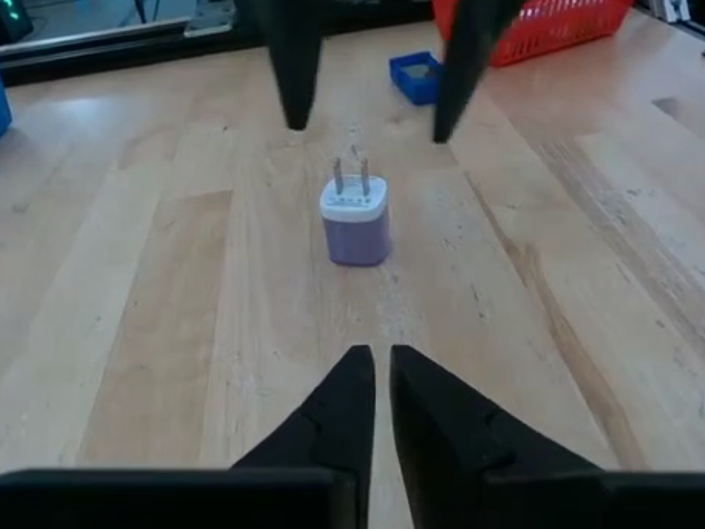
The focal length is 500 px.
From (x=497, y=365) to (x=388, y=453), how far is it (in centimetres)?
5.5

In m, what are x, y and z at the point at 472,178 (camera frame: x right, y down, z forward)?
(0.069, -0.050, 0.294)

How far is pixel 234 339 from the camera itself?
0.22 metres

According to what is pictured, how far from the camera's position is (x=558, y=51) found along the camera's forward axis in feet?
1.40

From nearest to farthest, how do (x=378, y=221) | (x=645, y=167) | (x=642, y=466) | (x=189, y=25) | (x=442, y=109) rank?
(x=642, y=466), (x=442, y=109), (x=378, y=221), (x=645, y=167), (x=189, y=25)

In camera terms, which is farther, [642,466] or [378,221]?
[378,221]

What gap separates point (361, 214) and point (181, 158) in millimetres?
184

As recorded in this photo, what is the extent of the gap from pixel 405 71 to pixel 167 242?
0.23m

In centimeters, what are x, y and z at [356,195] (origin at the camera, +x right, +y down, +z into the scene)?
(0.2, -3.2, 23.2)

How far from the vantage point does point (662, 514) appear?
0.117 feet

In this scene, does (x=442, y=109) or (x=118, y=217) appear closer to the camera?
(x=442, y=109)

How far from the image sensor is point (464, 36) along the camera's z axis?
168 mm

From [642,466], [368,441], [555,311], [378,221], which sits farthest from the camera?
[378,221]

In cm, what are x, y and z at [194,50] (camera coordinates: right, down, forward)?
(-16.6, -22.4, 51.9)

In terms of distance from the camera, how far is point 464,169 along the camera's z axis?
11.91 inches

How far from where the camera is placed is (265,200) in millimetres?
300

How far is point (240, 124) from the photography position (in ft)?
1.26

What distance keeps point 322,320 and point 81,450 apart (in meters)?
0.11

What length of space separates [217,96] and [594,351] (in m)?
0.37

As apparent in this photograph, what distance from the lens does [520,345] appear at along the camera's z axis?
0.20m

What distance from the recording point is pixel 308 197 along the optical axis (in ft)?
0.98

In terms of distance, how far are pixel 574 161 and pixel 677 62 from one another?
0.560 feet

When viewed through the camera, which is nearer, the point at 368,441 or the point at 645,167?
the point at 368,441
